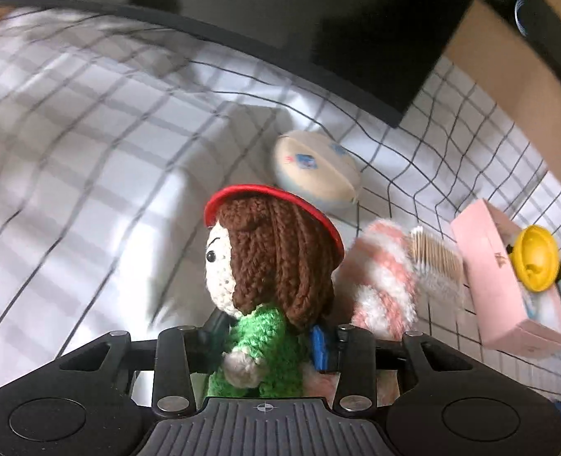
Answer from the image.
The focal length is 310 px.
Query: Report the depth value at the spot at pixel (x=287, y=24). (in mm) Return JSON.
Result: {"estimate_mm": 252}
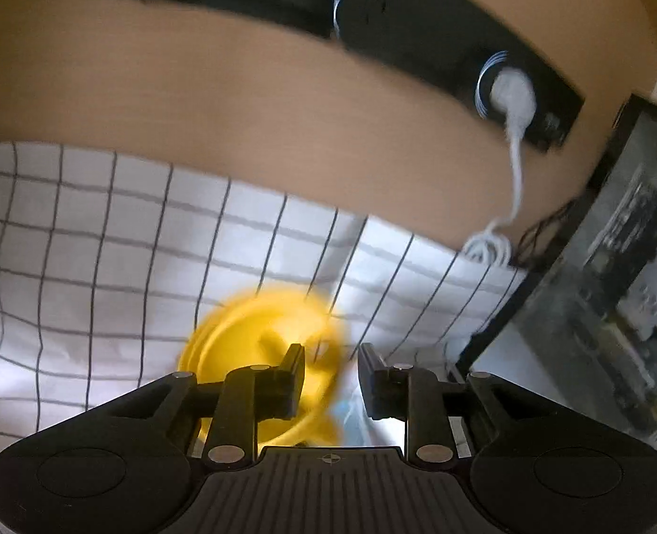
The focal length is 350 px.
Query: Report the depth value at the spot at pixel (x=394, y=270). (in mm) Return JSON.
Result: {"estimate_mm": 355}
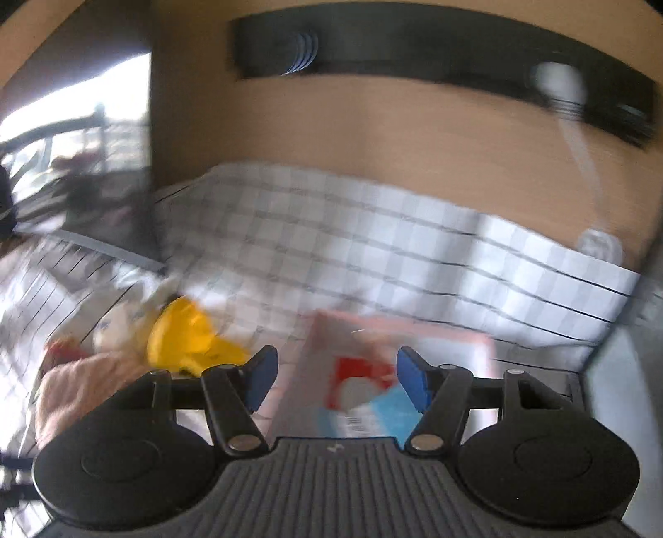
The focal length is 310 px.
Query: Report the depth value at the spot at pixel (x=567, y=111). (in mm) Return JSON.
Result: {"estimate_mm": 205}
